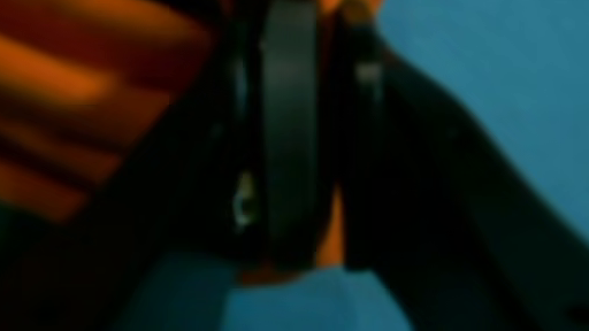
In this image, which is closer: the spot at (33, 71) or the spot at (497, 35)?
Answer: the spot at (33, 71)
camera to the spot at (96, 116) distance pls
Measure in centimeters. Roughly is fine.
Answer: around 13 cm
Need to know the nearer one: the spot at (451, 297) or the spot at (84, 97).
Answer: the spot at (451, 297)
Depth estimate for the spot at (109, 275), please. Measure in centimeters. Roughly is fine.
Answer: around 6 cm
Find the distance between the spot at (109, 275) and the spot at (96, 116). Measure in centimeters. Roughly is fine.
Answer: around 8 cm
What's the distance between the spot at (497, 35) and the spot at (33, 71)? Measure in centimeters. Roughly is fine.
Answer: around 12 cm
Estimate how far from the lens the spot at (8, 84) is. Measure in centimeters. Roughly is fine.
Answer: around 13 cm
